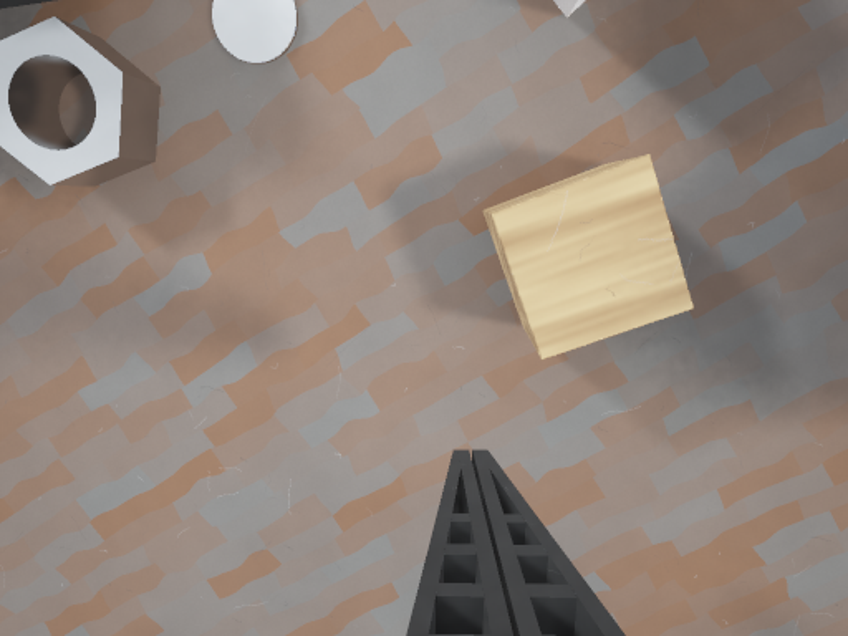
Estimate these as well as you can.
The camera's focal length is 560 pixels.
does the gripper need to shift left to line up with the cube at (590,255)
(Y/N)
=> N
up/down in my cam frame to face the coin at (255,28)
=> Up
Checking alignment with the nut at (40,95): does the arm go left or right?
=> Left
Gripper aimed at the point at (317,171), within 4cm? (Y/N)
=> N
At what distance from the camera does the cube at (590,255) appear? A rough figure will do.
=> 14cm
